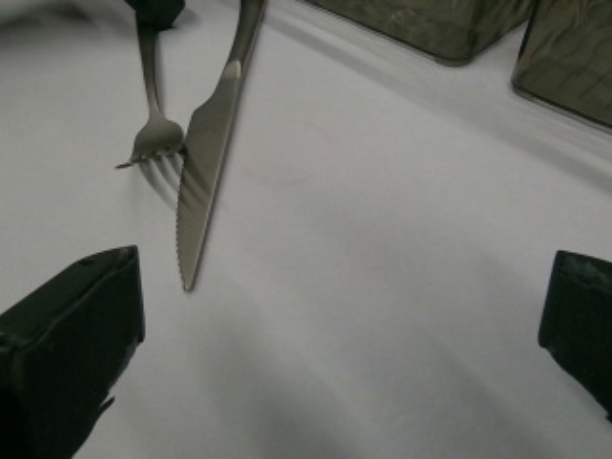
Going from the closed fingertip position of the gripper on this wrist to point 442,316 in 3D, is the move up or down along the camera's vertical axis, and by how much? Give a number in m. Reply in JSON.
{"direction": "down", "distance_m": 0.020}

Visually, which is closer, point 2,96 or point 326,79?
point 326,79

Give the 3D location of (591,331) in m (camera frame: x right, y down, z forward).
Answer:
(0.051, 0.018, 0.075)

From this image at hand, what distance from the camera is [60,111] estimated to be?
0.215 m

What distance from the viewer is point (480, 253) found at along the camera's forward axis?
13.7 centimetres

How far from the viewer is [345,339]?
0.125 metres

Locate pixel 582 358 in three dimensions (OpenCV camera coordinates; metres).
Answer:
(0.051, 0.024, 0.078)

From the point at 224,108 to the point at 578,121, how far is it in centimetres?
15.1

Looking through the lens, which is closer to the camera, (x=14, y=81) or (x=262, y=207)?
(x=262, y=207)

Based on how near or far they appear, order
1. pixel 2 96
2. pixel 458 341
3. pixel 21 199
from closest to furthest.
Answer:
pixel 458 341 → pixel 21 199 → pixel 2 96

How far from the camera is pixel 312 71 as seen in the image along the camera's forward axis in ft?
0.686

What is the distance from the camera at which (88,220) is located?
6.54 inches

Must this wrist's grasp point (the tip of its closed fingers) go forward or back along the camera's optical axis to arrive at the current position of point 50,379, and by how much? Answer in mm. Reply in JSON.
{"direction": "back", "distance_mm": 56}

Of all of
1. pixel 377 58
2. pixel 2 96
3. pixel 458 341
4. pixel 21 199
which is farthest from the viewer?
pixel 2 96

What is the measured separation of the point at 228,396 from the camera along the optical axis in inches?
4.66

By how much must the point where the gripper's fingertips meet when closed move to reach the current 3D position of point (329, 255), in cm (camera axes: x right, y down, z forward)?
(0.2, 0.2, 3.1)

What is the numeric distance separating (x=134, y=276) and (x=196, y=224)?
0.258ft

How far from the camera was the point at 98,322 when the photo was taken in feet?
0.222

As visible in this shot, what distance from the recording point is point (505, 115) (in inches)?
6.85

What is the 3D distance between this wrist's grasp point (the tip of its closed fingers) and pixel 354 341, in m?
0.030

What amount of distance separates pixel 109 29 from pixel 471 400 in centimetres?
28.8

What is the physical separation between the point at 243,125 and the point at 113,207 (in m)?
0.067

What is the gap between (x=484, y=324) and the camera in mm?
122

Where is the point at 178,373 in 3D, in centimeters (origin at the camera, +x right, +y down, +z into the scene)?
(-3.8, 4.4, 12.4)

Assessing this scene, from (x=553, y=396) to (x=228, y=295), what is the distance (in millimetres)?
97

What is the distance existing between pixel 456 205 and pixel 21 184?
0.608 ft

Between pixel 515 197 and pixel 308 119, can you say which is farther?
pixel 308 119
